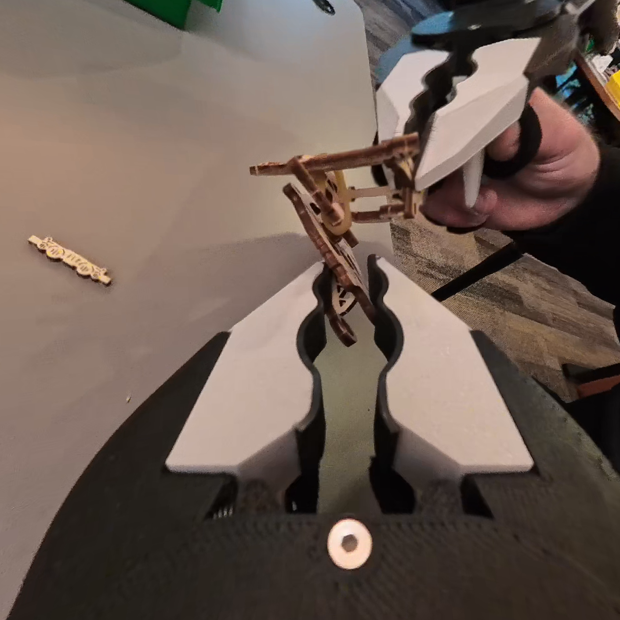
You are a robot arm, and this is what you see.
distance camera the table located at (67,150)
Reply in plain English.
The table located at (67,150) is at a depth of 19 centimetres.
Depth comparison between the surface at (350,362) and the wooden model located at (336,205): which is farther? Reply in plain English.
Of the surface at (350,362) and the wooden model located at (336,205), the one with the larger depth is the surface at (350,362).
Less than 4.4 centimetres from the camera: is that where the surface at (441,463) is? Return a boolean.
false
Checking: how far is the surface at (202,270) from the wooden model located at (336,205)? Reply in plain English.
The straight-line distance between the surface at (202,270) and the wooden model located at (336,205) is 10 centimetres.
